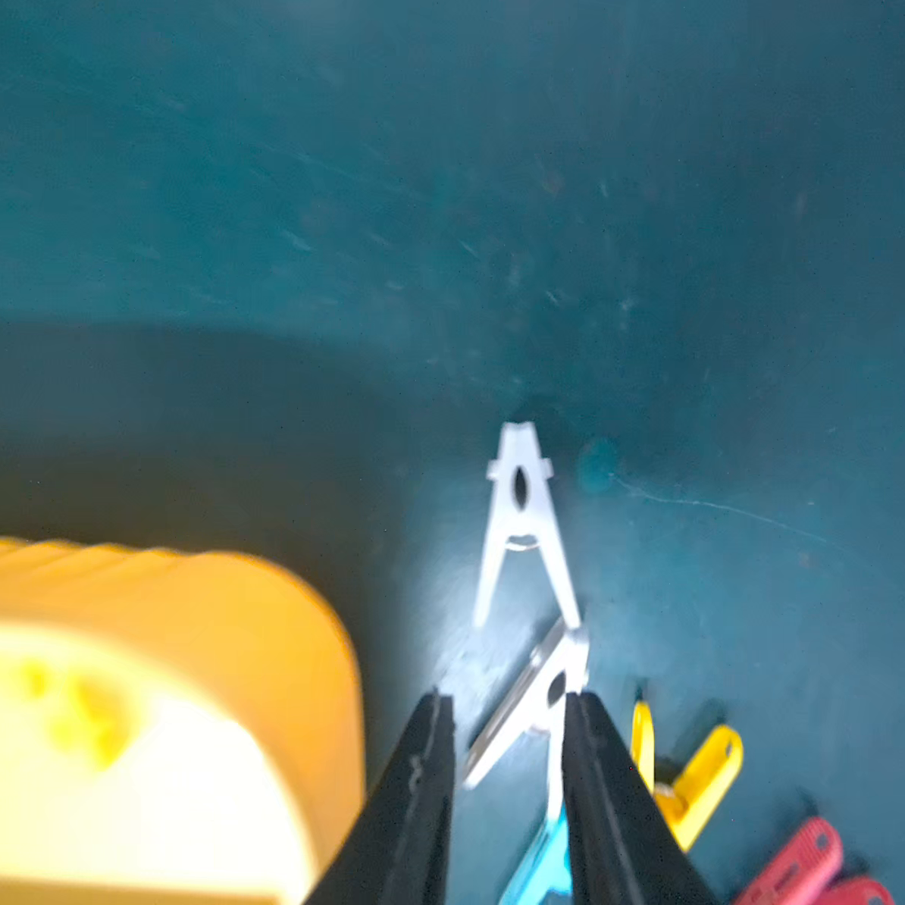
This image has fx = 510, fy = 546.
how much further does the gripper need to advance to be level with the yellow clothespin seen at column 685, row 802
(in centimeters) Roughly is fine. 3
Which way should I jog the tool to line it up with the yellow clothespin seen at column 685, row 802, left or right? right
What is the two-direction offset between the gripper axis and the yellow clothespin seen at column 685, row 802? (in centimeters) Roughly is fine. right by 6, down by 7
